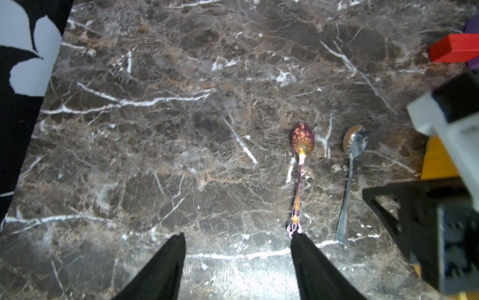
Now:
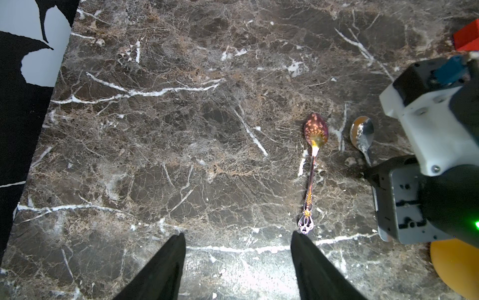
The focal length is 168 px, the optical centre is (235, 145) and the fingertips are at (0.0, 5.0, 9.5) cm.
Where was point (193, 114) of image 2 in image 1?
[184, 123]
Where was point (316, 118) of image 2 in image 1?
[303, 126]
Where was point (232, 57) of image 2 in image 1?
[222, 68]
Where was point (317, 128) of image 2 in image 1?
[304, 137]
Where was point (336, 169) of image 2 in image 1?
[323, 175]
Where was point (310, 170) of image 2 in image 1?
[297, 177]
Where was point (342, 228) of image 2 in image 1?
[329, 233]
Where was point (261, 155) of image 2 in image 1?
[251, 163]
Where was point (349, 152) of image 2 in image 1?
[334, 159]
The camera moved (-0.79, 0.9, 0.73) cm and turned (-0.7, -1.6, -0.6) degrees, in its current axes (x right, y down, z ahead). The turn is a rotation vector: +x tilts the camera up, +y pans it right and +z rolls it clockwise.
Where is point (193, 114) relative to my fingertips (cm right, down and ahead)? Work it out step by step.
Match in image 1: (184, 123)
Lens distortion: small
With the camera's turn undone = (184, 123) rotated by (0.7, 1.6, 0.6) degrees = (189, 121)
Parallax in y = 121 − 114 = 7 px, too small to triangulate
Estimated depth ≈ 26.9 cm
Right of the camera ≈ -6.7 cm
Down from the camera ≈ -4.7 cm
Offset = (right, down, depth) − fingertips = (-6.7, -4.7, 26.9) − (0.0, 5.0, 9.5) = (-6.7, -9.7, 17.4) cm
Between the fingers? no
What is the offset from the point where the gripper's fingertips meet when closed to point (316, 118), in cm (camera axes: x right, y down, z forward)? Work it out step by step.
Match in image 1: (303, 126)
Lens distortion: small
With the camera's turn undone = (303, 126) rotated by (0.7, 1.6, 0.6) degrees = (309, 124)
Parallax in x = 309 − 316 = -7 px, too small to triangulate
Estimated depth ≈ 25.3 cm
Right of the camera ≈ 12.2 cm
Down from the camera ≈ -3.9 cm
Offset = (right, down, depth) − fingertips = (12.2, -3.9, 25.3) − (0.0, 5.0, 9.5) = (12.2, -8.9, 15.8) cm
Between the fingers? no
